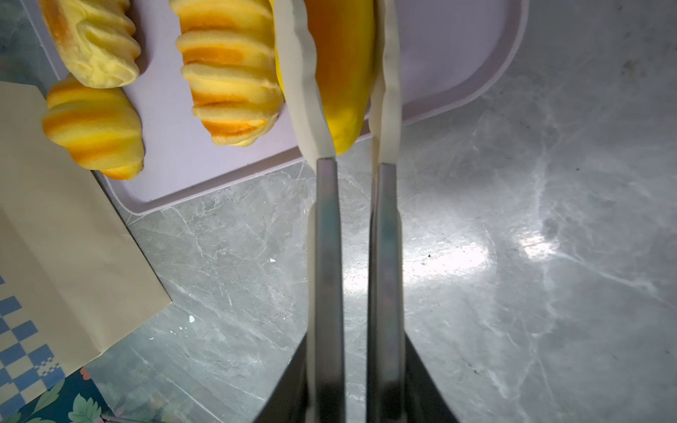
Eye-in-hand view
Q1. Estimate the real-world distance between the surface at x=511, y=142 and the surface at x=239, y=388. I need it in mm. Format: JSON
A1. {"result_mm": 392}

Q2. Which is nearer in depth, the surface at x=188, y=309 or the surface at x=78, y=101? Format: JSON
A2. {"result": "surface at x=78, y=101"}

Q3. Tell me how far into the scene the surface at x=577, y=221 sits, measured from the camera. I need it in mm. Format: JSON
A3. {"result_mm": 130}

Q4. Estimate the distance from the camera to the surface at x=511, y=142. I need it in mm. Format: JSON
A4. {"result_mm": 130}

Q5. Relative to the camera, is the surface at x=239, y=388 farther off than the surface at x=496, y=298? Format: JSON
A5. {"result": true}

Q6. Give me the range from the camera to the surface at x=205, y=395. I need it in mm. Format: JSON
A6. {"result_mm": 347}

Q7. distance between the surface at x=496, y=298 and the surface at x=205, y=395? I need it in mm. Format: JSON
A7. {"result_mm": 419}

